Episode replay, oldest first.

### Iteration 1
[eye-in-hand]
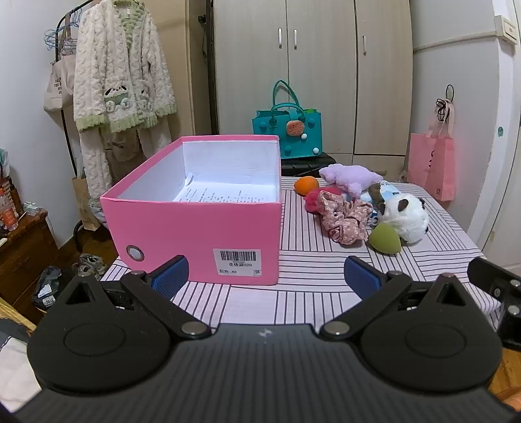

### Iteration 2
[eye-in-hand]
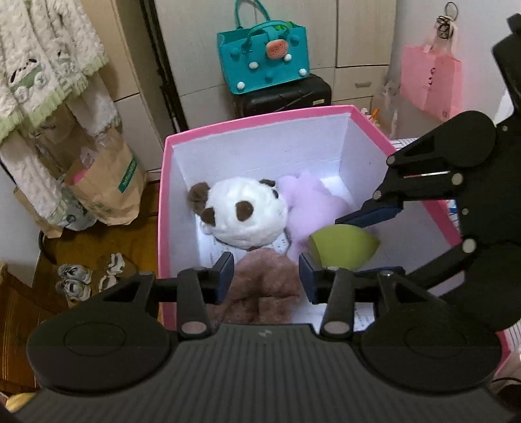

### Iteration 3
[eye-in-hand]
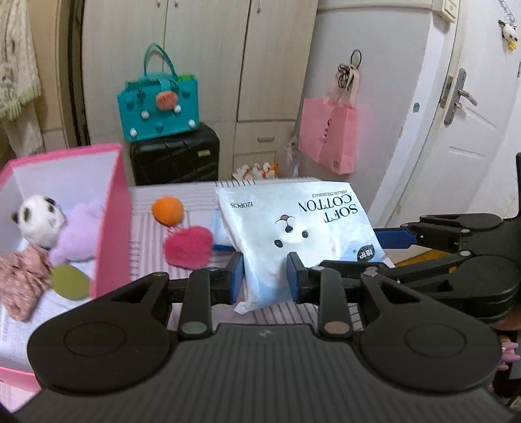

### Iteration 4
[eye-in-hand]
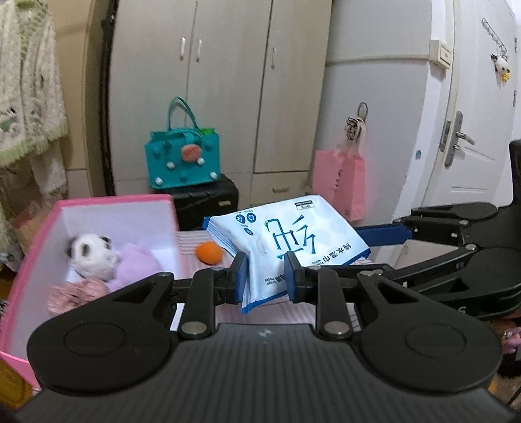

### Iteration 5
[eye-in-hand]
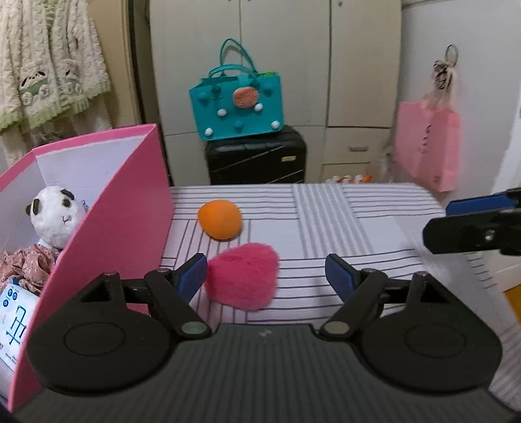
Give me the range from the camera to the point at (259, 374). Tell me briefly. Around 4.4cm.
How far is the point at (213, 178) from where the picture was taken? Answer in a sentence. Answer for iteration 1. Its depth is about 52.2cm.
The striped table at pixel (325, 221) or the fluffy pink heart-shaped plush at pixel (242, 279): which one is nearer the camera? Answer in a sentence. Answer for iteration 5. The fluffy pink heart-shaped plush is in front.
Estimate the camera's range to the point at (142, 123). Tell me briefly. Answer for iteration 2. Looks like 102.3cm.
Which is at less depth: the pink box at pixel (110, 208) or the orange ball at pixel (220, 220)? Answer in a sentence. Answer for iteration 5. The closer one is the pink box.
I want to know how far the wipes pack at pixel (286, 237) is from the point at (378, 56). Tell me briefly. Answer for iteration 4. About 103.6cm apart.
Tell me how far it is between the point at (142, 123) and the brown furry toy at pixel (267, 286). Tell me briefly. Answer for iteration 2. Best guess: 110.6cm.
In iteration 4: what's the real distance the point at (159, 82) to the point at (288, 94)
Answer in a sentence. My estimate is 63.3cm.
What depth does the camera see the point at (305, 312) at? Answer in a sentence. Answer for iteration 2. The point at (305, 312) sits about 20.9cm away.
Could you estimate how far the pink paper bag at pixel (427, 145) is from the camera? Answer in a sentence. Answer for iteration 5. It's roughly 69.5cm from the lens.
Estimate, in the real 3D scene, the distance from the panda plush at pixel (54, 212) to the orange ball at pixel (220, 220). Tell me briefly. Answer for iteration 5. Close to 18.9cm.
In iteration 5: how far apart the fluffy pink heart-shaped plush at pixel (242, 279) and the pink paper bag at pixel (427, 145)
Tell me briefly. roughly 82.3cm
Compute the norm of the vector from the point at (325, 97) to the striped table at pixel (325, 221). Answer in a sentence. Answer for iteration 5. My estimate is 83.6cm.
